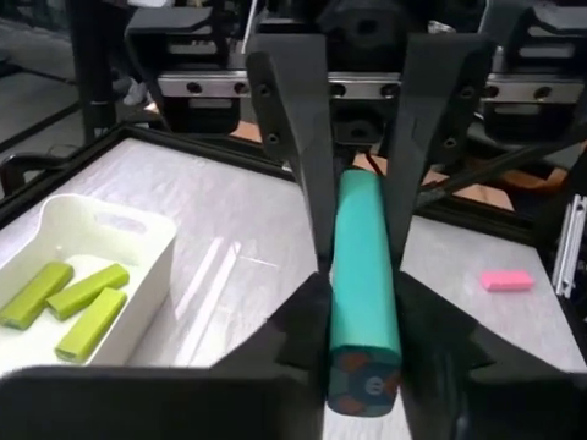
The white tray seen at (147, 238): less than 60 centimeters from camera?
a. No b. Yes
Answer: b
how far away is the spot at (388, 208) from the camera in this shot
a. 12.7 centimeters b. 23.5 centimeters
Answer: a
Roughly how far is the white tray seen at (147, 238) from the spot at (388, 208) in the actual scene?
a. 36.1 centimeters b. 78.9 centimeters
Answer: a
